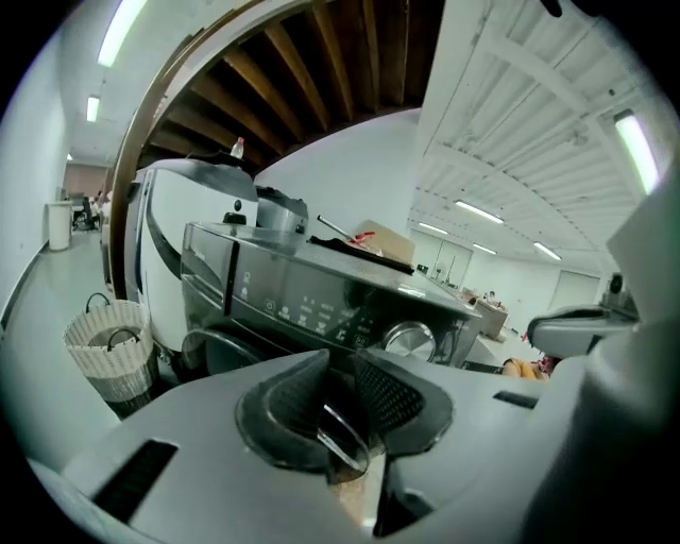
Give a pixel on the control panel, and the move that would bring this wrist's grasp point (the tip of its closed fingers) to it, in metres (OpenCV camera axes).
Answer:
[303, 308], offset (-0.059, -0.004, 0.098)

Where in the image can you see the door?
(214, 345)

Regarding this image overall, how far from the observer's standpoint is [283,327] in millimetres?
218

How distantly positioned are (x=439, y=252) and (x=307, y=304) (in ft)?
20.891

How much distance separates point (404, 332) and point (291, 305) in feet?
0.486

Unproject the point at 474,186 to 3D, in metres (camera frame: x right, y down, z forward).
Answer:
(2.598, -1.669, 2.379)

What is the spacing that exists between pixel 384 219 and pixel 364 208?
0.727 feet

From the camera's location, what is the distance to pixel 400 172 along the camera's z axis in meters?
1.439

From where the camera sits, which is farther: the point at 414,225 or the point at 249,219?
the point at 414,225

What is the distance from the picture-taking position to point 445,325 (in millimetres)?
184

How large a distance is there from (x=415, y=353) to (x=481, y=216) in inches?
198.75

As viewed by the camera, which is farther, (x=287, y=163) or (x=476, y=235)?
(x=476, y=235)

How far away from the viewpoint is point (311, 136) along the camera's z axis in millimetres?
1405

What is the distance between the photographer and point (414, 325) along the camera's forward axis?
179 mm

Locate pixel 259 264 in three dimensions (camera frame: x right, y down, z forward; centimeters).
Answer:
(-11.8, -1.1, 21.7)

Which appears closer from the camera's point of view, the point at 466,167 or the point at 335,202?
the point at 335,202

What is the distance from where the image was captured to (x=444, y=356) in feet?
0.616

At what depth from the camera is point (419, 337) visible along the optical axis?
0.564ft

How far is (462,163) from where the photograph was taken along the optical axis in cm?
182.1
